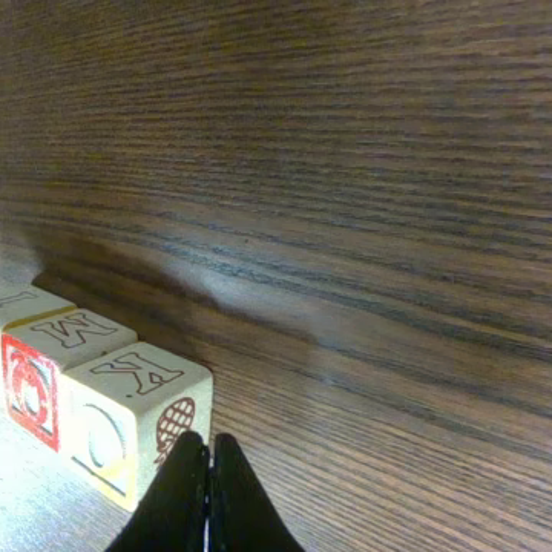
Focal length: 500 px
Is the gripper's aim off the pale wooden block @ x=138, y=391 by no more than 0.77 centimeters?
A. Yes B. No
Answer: B. No
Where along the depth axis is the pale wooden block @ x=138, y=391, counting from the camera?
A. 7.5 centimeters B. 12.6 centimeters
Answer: B. 12.6 centimeters
